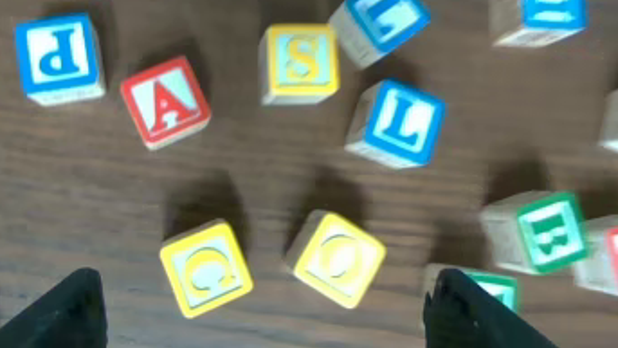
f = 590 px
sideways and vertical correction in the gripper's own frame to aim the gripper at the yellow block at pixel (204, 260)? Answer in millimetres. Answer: 22 millimetres to the left, then 89 millimetres down
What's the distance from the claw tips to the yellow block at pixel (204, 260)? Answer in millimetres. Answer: about 143 millimetres
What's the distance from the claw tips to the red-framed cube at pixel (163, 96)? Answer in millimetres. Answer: about 155 millimetres
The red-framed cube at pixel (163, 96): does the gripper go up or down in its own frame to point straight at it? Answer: down
